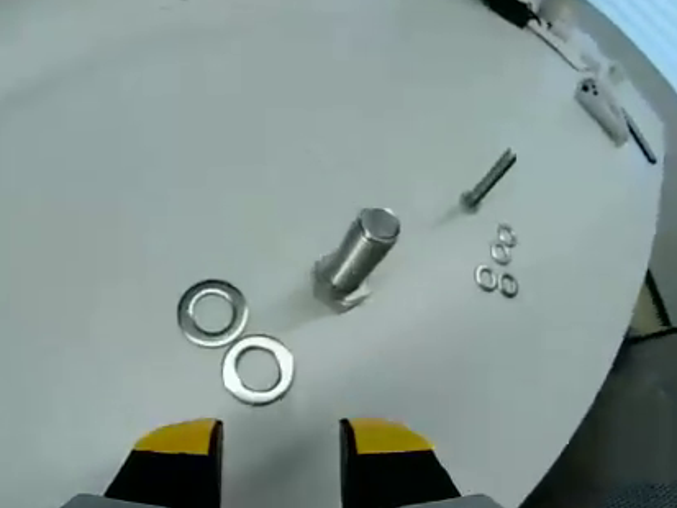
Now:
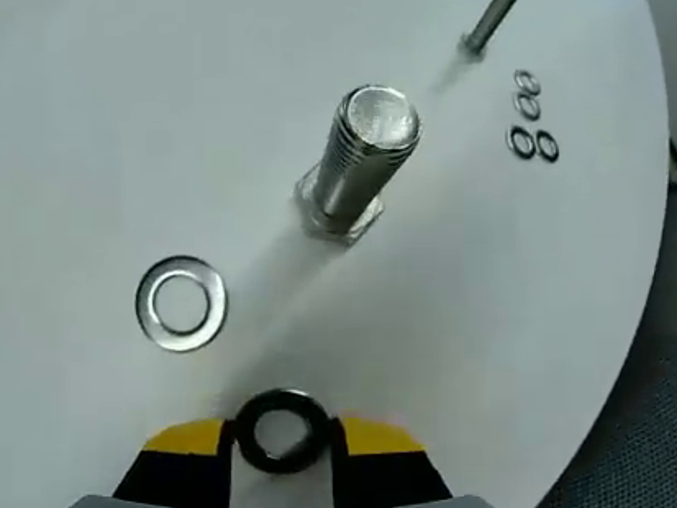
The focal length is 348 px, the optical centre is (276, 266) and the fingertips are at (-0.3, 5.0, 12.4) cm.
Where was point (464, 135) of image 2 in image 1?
[442, 262]
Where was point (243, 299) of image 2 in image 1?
[260, 324]
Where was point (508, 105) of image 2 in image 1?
[485, 250]
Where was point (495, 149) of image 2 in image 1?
[464, 279]
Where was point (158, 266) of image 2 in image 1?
[204, 283]
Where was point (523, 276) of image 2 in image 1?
[465, 373]
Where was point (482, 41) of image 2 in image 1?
[478, 198]
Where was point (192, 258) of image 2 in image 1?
[230, 285]
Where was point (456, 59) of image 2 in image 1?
[455, 208]
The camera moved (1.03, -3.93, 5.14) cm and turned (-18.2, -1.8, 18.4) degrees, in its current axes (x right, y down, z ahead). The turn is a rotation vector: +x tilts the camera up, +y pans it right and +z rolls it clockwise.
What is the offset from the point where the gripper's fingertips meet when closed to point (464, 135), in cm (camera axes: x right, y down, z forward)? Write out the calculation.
In image 1: (442, 262)
Lens distortion: too large to triangulate
Depth by eye ≈ 14.0 cm
Right of the camera ≈ 9.0 cm
Down from the camera ≈ -6.3 cm
From the fingertips = (right, down, depth) - fingertips = (9.0, -6.3, 14.0) - (-0.3, 5.0, 12.4) = (9.3, -11.3, 1.6) cm
Between the fingers? no
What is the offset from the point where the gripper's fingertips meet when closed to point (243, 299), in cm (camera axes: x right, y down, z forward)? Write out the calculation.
In image 1: (260, 324)
Lens distortion: small
Corrected for the turn = (260, 324) rotated by (18.2, 1.8, -18.4) degrees = (272, 215)
Shift in y = 215 - 299 = -84 px
Pixels from centre = 215 - 266 = -51 px
Depth = (focal length · move down - pixels from centre · move ahead) / shift = (348 · (-3.93) - (-51) · 5.14) / (-84) = (-1367.64 - (-262.14)) / (-84) = -1105.5 / (-84) = 13.2 cm
Right of the camera = (x - centre x) · depth / focal length = (243 - 276) · 13.2 / 348 = -1.3 cm
Down from the camera = (y - centre y) · depth / focal length = (299 - 266) · 13.2 / 348 = 1.3 cm
From the fingertips = (right, down, depth) - fingertips = (-1.3, 1.3, 13.2) - (-0.3, 5.0, 12.4) = (-1.0, -3.7, 0.8) cm
Between the fingers? no
